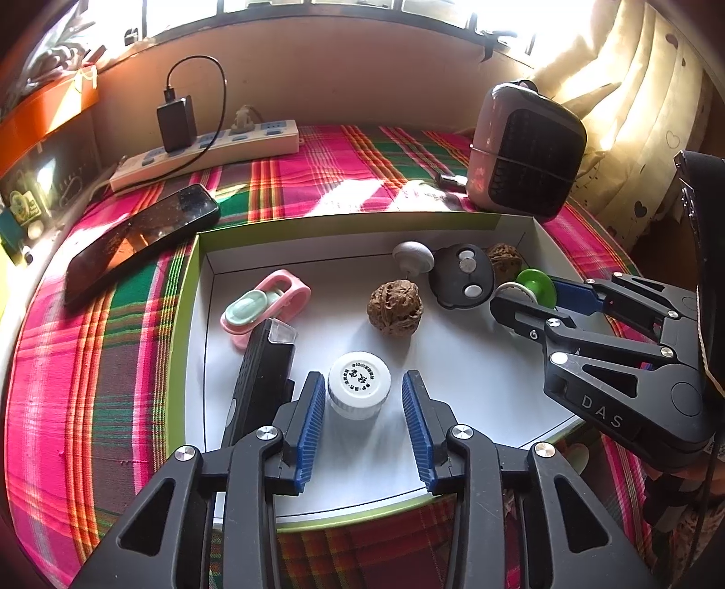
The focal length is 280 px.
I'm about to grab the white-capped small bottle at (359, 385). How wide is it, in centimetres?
2.6 centimetres.

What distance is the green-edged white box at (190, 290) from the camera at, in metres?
0.121 metres.

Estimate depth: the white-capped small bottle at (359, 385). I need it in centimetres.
11.2 centimetres.

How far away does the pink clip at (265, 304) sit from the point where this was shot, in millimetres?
126 millimetres.

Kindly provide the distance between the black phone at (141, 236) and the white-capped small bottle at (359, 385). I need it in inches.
8.2 inches.

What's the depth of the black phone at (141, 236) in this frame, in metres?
0.168 metres.

